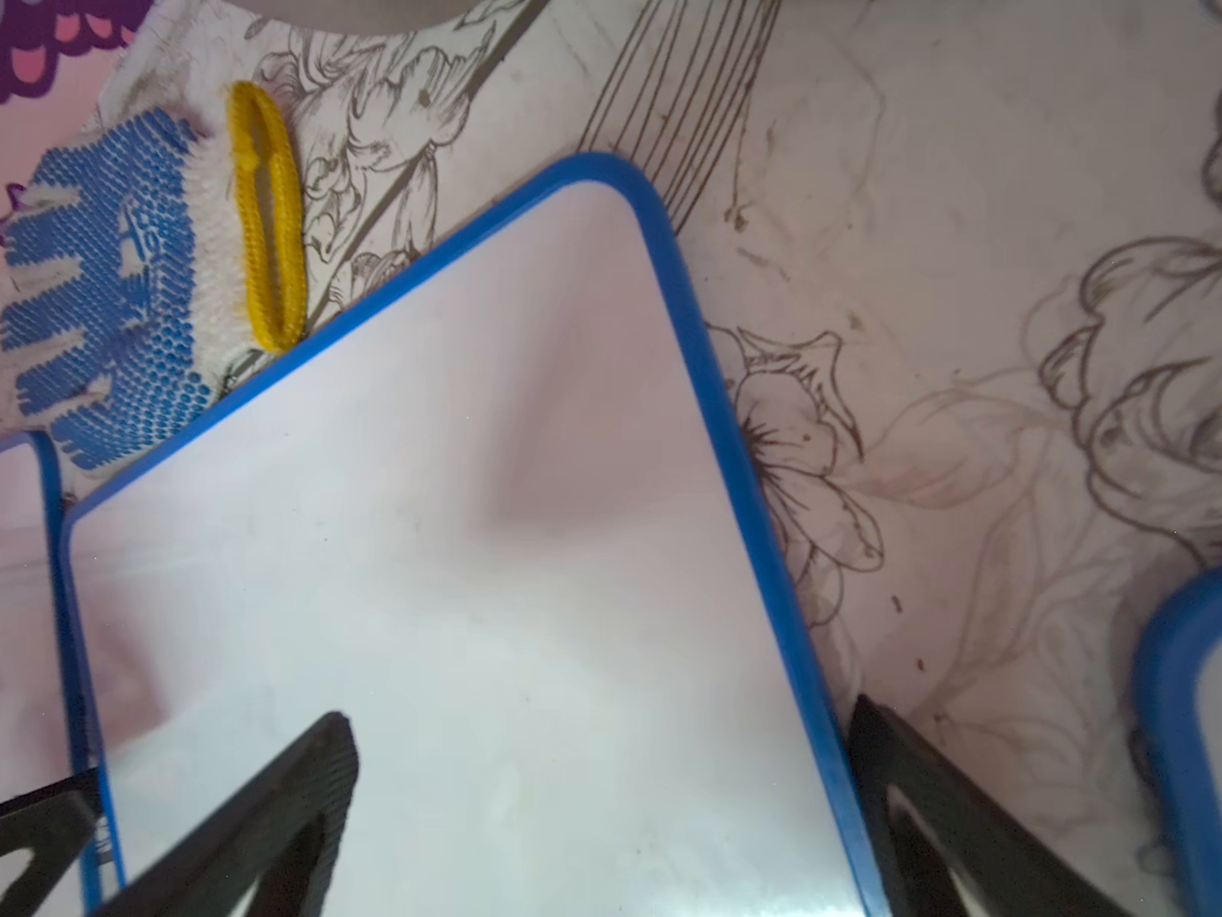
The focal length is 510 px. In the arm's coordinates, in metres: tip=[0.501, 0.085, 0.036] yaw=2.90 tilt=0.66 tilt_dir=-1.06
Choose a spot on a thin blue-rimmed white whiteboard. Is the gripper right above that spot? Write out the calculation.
Thin blue-rimmed white whiteboard: at (453, 539)
Going straight down, the gripper lands at: (651, 693)
Gap right in the picture ≈ -0.057 m
Gap up in the picture ≈ 0.027 m
Picture right, in the arm's axes = (cos(yaw), sin(yaw)) = (cos(2.90), sin(2.90)) = (-0.971, 0.239)
Picture up, in the arm's axes = (-sin(yaw), cos(yaw)) = (-0.239, -0.971)
Move = gap right · picture right + gap up · picture up = -0.057 · (-0.971, 0.239) + 0.027 · (-0.239, -0.971) = (0.049, -0.040) m
Target = tip + move = (0.501, 0.085) + (0.049, -0.040) = (0.550, 0.045) m
Length of the move = √(0.049² + (-0.040)²) = 0.063 m
Lined up (within 0.02 m)? 0.063 ≥ 0.02, so no
